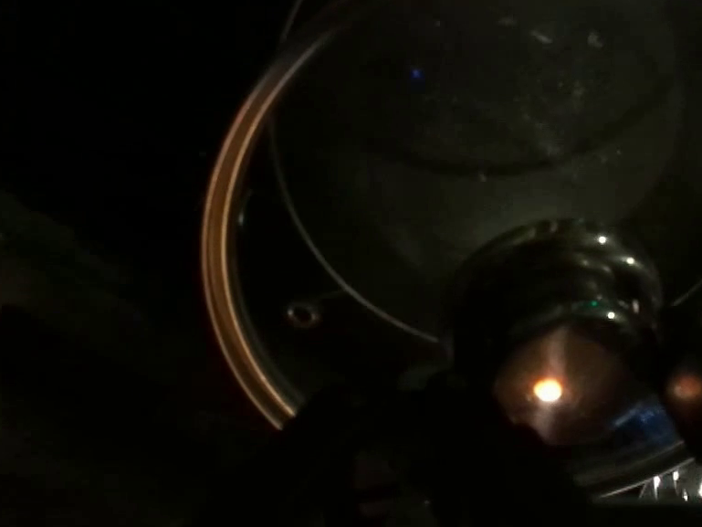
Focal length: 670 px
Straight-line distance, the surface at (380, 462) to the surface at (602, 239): 7 centimeters.
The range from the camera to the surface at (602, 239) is 15 centimeters.
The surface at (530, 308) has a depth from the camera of 14 centimeters.
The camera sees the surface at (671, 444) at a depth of 19 centimeters.
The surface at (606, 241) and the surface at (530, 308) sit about 3 centimeters from each other.
